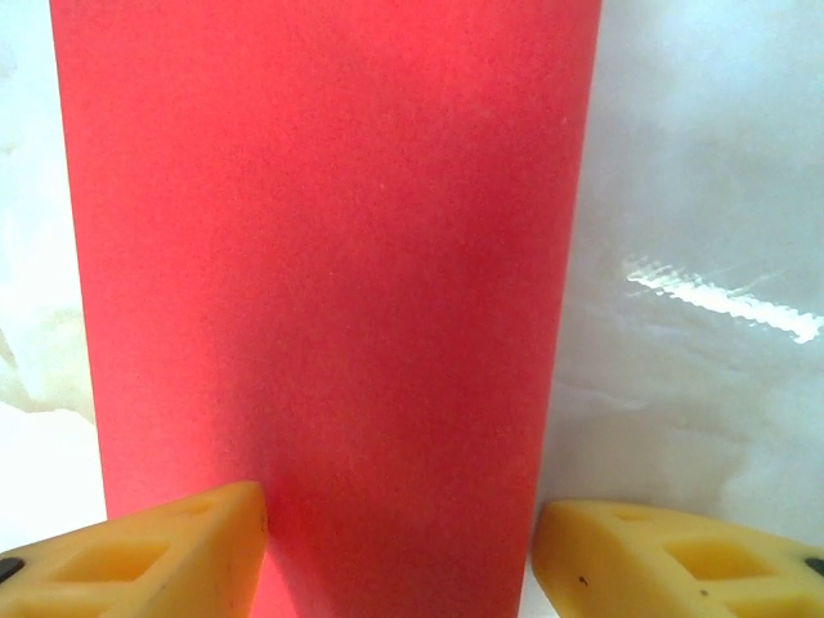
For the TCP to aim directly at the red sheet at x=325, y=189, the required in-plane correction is 1.3 cm to the left and 5.7 cm up.
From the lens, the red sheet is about 7.0 cm away.
